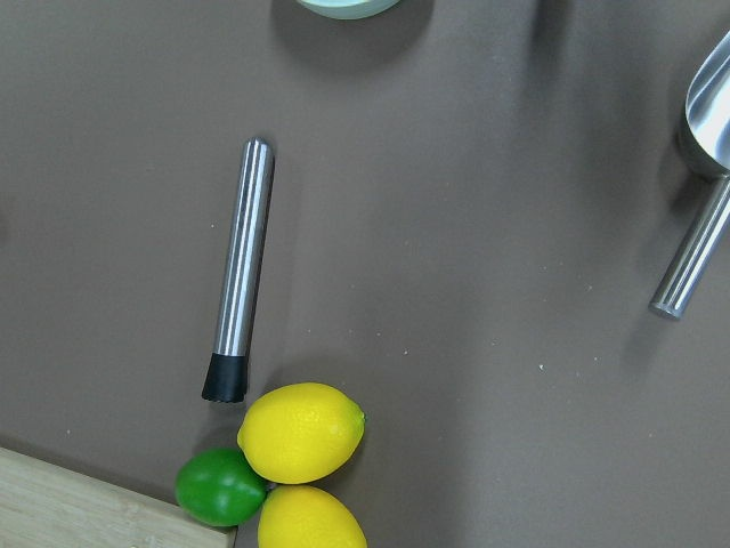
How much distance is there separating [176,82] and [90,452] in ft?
1.06

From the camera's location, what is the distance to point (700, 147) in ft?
1.05

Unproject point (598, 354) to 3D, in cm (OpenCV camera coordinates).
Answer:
(16.3, 5.8, 37.1)

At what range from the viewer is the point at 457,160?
1.314 ft

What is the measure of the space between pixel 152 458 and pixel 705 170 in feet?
1.50

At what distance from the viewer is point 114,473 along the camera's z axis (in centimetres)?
44.1

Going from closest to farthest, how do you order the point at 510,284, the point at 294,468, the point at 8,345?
the point at 294,468
the point at 510,284
the point at 8,345

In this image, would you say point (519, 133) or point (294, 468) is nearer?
point (294, 468)

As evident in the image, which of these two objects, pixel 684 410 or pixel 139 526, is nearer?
pixel 684 410

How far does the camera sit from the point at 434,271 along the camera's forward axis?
1.308 feet

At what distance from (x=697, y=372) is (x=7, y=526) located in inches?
21.84

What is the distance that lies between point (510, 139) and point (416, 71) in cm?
9.1

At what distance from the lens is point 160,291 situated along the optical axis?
44.4cm

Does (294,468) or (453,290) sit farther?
(453,290)

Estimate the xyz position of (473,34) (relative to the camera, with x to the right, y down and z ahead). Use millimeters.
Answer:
(82, -182, 404)

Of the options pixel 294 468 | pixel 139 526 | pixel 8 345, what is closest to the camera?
pixel 294 468

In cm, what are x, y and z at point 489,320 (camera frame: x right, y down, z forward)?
(9.1, 3.5, 38.8)

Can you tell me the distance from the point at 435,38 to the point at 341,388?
28.1 centimetres

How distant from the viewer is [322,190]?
42.1cm

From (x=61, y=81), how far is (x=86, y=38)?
0.149ft

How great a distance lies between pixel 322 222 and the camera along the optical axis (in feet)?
1.38

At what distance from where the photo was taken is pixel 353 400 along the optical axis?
40.4 cm

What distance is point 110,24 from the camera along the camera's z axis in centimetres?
47.3
